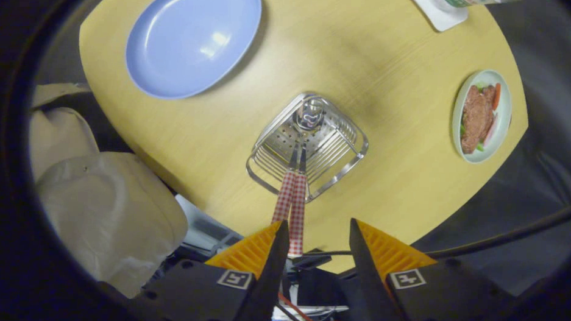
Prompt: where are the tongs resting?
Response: Their metal end is on the wire rack or tray in the middle of the table.

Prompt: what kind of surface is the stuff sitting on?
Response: a light wood-look table

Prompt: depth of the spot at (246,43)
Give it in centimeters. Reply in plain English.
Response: The camera sees the spot at (246,43) at a depth of 19.6 cm.

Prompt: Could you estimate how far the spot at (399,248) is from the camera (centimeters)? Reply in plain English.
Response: The camera sees the spot at (399,248) at a depth of 9.0 cm.

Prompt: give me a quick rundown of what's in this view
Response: A light wood-look table holds a blue oval plate, a metal wire rack or tray with tongs resting on it, and a small pale dish of reddish-brown food with bits of green. The tongs have red and white checkered handles. Two gripper fingers with orange pads and black-and-white markers show at the bottom, and there's a light-coloured bag or cloth off to the left.

